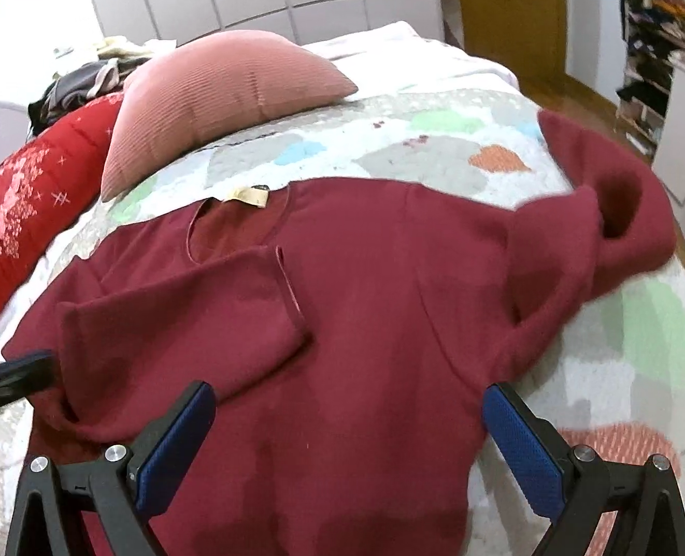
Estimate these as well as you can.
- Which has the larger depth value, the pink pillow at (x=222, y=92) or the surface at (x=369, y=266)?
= pink pillow at (x=222, y=92)
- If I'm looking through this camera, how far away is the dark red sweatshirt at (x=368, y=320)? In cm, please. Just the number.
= 17.0
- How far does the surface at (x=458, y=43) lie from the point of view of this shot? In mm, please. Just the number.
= 1869
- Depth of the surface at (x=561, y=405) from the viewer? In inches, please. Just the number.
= 4.9
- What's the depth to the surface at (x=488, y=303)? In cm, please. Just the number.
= 16.3
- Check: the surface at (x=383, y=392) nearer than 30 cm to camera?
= yes
